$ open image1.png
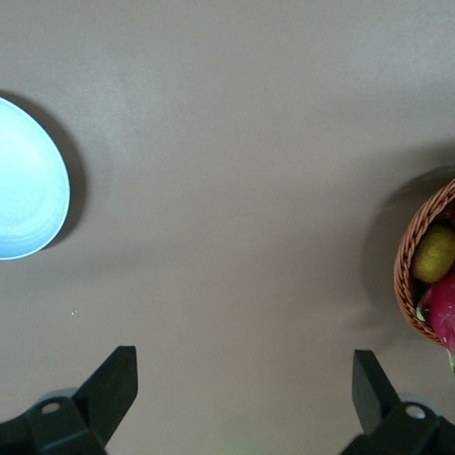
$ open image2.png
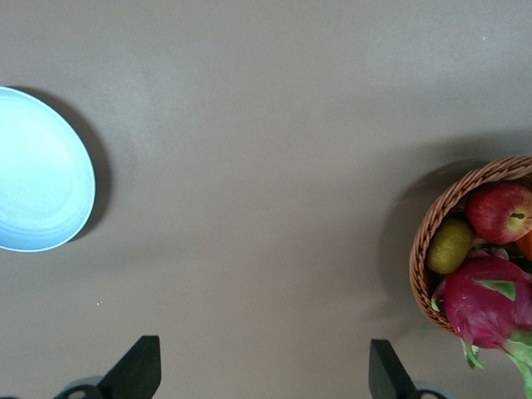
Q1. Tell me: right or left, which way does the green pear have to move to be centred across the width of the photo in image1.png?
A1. Left.

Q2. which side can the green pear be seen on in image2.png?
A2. Right.

